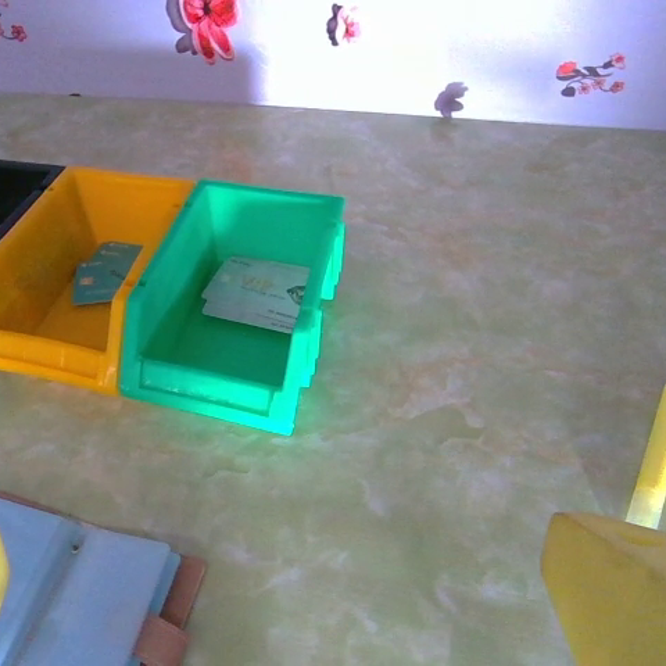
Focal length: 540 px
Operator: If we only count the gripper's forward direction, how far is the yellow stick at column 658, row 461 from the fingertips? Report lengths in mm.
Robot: 198
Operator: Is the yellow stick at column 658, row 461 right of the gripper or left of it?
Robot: right
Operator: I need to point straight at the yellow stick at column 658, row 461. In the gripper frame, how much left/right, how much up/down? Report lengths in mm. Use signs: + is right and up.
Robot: 242, -138
